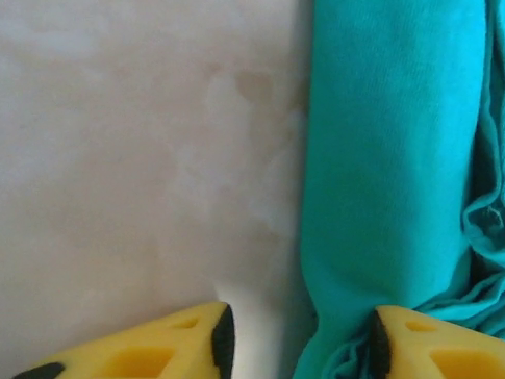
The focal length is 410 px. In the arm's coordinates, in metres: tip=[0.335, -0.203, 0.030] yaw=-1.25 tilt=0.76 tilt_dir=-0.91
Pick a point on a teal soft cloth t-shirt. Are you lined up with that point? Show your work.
Teal soft cloth t-shirt: at (400, 129)
Spot straight below the gripper: (263, 298)
Error right in the image ~ 0.027 m
Error up in the image ~ 0.043 m
Image right, in the arm's axes = (cos(yaw), sin(yaw)) = (cos(-1.25), sin(-1.25)) = (0.315, -0.949)
Image up, in the arm's axes = (-sin(yaw), cos(yaw)) = (0.949, 0.315)
Move = error right * image right + error up * image up = 0.027 * (0.315, -0.949) + 0.043 * (0.949, 0.315) = (0.049, -0.012) m
Goal = tip + move = (0.335, -0.203) + (0.049, -0.012) = (0.384, -0.215) m
Distance to move = sqrt(0.049**2 + (-0.012)**2) = 0.050 m
Lined up (within 0.02 m)? 0.050 >= 0.02, so no
